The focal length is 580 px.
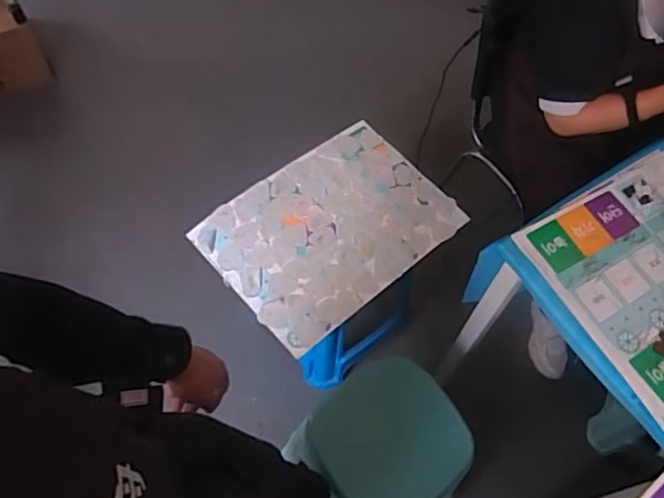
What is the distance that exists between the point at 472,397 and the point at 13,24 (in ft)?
6.24

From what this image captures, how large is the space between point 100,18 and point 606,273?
241.7cm

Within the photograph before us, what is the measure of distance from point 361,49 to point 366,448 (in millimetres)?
1874

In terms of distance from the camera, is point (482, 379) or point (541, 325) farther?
point (482, 379)

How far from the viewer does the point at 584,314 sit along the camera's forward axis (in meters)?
0.89

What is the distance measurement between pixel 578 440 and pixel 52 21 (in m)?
2.53

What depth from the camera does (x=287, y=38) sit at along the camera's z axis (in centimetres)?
257.3

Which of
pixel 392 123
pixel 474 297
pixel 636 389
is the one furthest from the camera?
pixel 392 123

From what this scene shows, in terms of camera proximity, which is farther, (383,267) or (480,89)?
(480,89)

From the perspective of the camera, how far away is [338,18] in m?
2.60

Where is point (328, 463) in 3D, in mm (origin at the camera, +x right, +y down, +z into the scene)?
(-2, 393, 1081)

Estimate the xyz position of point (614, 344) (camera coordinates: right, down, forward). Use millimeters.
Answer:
(443, 150, 864)

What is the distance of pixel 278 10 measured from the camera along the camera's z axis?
8.669ft

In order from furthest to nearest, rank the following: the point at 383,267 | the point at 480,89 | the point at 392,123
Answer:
the point at 392,123
the point at 480,89
the point at 383,267

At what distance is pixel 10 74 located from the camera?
204.1 cm

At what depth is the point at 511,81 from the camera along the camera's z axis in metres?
1.32

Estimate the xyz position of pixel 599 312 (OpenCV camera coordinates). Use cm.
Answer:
(43.3, 10.3, 89.4)

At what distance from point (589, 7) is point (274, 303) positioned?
882mm

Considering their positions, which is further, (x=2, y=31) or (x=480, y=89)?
(x=2, y=31)

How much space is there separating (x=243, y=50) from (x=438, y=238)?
5.210 feet

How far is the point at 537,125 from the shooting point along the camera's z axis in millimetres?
1319

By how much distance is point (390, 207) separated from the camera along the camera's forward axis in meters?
1.34

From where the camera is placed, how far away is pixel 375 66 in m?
2.41
